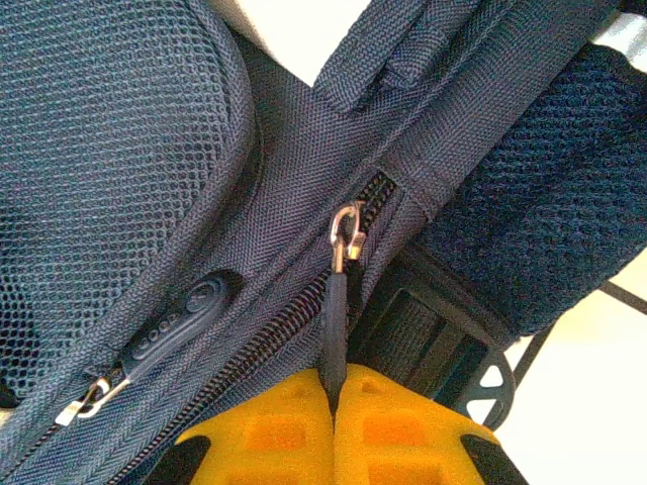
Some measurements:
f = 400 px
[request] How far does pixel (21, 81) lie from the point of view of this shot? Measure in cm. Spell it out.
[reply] ten centimetres
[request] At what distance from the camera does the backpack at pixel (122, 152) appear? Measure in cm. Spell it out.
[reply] nine centimetres
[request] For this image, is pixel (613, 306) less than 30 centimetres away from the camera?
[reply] yes
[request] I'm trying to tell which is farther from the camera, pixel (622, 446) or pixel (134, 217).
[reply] pixel (622, 446)
